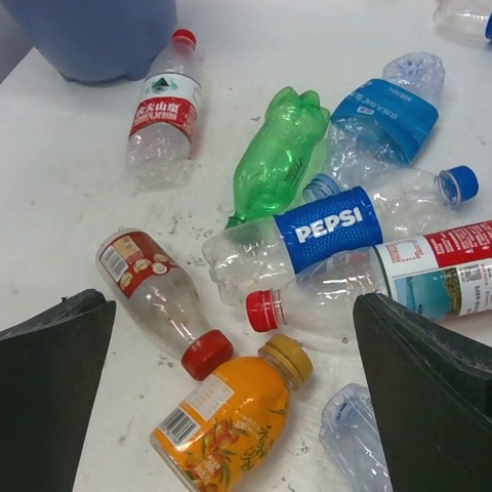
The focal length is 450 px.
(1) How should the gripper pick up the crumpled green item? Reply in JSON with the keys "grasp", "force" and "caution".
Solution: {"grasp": "close the jaws across the middle of its body", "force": "light to moderate", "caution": "it is thin and dented, so it may flex or slip, and other items lie close beside it"}
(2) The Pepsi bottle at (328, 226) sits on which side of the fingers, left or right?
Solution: Right for the Pepsi bottle at (328, 226).
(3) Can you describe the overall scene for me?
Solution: A number of plastic drink bottles, several of them crushed, are scattered over a white surface. A blue container stands at the upper left, and two dark gripper fingers reach in from the lower left and right.
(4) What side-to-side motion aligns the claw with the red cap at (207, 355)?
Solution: 2.2 cm left, more or less.
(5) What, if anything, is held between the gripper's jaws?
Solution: Nothing, the jaws are open.
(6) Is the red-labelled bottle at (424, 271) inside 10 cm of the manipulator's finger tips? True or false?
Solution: false
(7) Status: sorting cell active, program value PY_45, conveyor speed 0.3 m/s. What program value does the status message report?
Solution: The status message reports a program value of PY_45.
